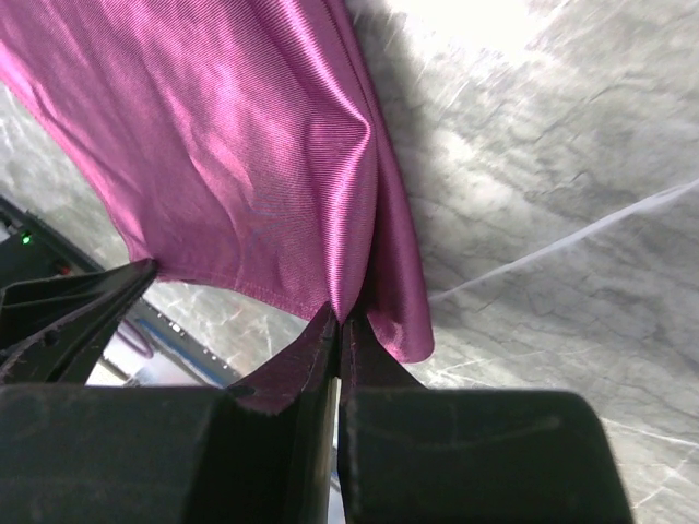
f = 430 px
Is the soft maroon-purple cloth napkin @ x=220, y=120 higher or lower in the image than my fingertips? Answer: higher
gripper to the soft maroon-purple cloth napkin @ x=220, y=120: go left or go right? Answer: left
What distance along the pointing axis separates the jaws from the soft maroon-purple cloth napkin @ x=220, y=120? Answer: ~5.9cm
